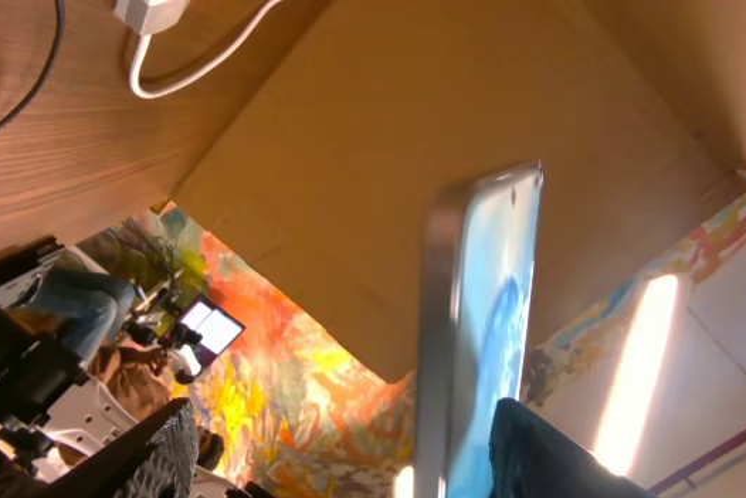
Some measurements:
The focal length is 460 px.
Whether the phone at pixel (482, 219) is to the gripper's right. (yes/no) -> Yes
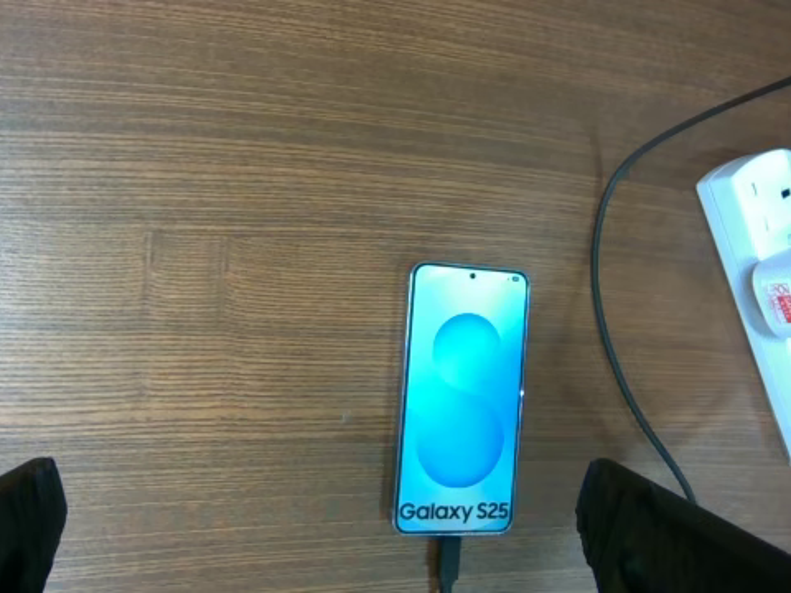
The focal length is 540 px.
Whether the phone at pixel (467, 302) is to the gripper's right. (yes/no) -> Yes
